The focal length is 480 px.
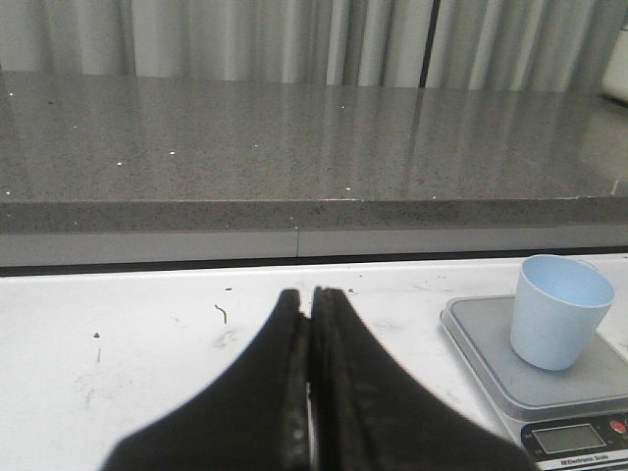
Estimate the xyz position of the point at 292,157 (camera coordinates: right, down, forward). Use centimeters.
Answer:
(-3.2, -8.3, 70.7)

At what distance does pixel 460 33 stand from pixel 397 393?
1262mm

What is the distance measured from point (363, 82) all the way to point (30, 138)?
76.2 cm

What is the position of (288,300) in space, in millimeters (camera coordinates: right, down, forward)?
(-6, 21, 114)

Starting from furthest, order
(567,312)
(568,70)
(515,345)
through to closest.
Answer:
(568,70) > (515,345) > (567,312)

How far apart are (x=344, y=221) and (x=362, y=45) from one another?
0.708m

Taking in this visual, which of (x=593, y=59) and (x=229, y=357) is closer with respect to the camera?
(x=229, y=357)

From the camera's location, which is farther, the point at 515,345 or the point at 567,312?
the point at 515,345

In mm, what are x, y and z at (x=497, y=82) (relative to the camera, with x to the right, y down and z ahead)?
(480, -343, 1271)

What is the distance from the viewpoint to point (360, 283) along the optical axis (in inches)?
23.44

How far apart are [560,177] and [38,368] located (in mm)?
691

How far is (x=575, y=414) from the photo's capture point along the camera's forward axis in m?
0.406

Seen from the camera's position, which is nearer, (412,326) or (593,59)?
(412,326)

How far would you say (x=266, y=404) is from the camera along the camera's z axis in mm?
68

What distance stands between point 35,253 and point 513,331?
1.711ft

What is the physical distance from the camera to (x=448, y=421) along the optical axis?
65mm

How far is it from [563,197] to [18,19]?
109.0 cm

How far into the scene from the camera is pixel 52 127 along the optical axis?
2.468ft

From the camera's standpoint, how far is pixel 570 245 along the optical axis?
690mm

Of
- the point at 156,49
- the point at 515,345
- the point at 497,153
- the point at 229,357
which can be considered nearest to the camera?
the point at 515,345

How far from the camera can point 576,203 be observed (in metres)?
0.646

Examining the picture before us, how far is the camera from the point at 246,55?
3.733 feet

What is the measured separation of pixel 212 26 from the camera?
1.096 metres
